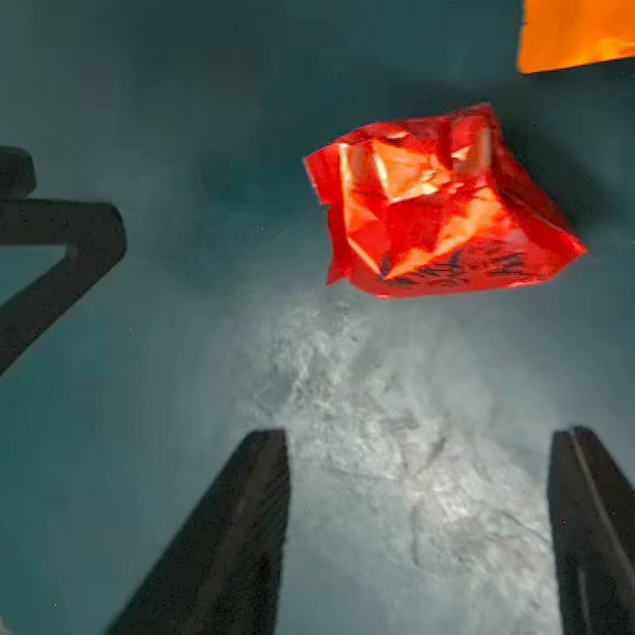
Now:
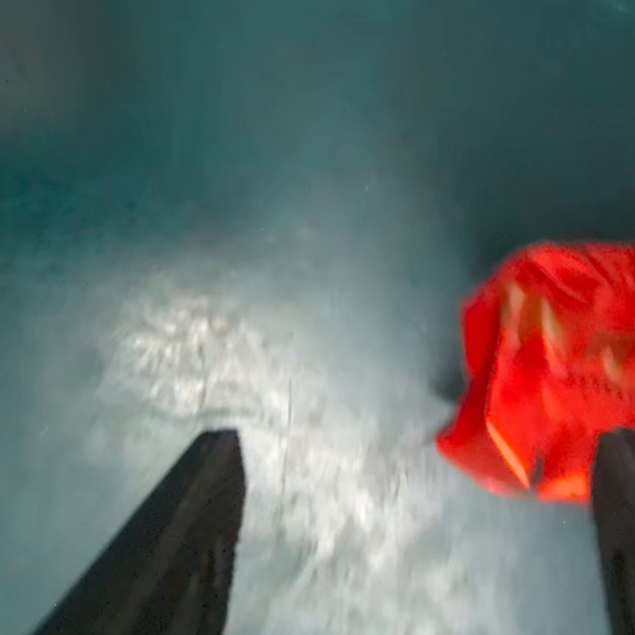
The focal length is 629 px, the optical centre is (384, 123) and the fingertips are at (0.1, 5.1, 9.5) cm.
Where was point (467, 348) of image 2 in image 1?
[320, 189]
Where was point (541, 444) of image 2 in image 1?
[388, 248]
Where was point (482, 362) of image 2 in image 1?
[334, 197]
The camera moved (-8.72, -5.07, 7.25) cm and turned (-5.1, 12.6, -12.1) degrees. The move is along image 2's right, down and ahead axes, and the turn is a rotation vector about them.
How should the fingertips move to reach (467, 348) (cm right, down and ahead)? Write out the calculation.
Match in image 1: (320, 189)
Lens distortion: small
Without the rotation = (320, 189) rotated by (5.1, -12.6, 12.1) degrees = (169, 104)
Disparity in x = 169 - 467 = -298 px
Pixels from centre = 169 - 384 = -215 px
Depth = (focal length × move right - pixels from centre × move ahead) / disparity = (629 × (-8.72) - (-215) × 7.25) / (-298) = (-5484.88 - (-1558.75)) / (-298) = -3926.13 / (-298) = 13.2 cm
Right of the camera ≈ 1.7 cm
Down from the camera ≈ 4.4 cm
From the fingertips = (right, down, depth) - fingertips = (1.7, 4.4, 13.2) - (0.1, 5.1, 9.5) = (1.6, -0.7, 3.7) cm
Would closing now pinch that exact spot? no
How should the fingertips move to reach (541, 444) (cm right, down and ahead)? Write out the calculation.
Match in image 1: (388, 248)
Lens distortion: small
Without the rotation = (388, 248) rotated by (5.1, -12.6, 12.1) degrees = (228, 177)
Disparity in x = 228 - 541 = -313 px
Pixels from centre = 228 - 384 = -156 px
Depth = (focal length × move right - pixels from centre × move ahead) / disparity = (629 × (-8.72) - (-156) × 7.25) / (-313) = (-5484.88 - (-1131)) / (-313) = -4353.88 / (-313) = 13.9 cm
Right of the camera ≈ 3.5 cm
Down from the camera ≈ 6.6 cm
From the fingertips = (right, down, depth) - fingertips = (3.5, 6.6, 13.9) - (0.1, 5.1, 9.5) = (3.4, 1.5, 4.4) cm
Would closing now pinch that exact spot? no
